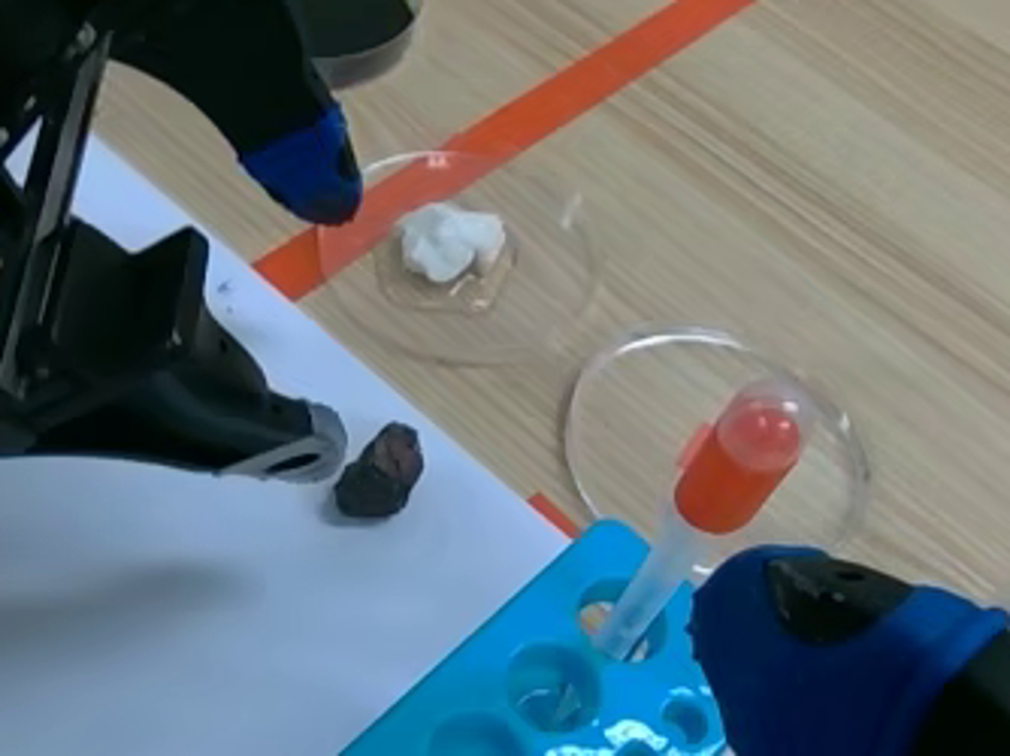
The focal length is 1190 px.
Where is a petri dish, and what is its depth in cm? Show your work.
Position in the image: (500, 319)
Opposite edges: (319, 258), (594, 258)
Apparent span = 594 - 319 = 275 px
Physical span ~ 9.1 cm
Distance = focal length * physical span / apparent span = 1190 * 9.1 / 275 = 39.4 cm
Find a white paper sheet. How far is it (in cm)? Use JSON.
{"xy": [104, 660], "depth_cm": 30.1}
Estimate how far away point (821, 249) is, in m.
0.41
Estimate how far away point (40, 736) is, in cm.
29.0
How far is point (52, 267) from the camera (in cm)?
21.1
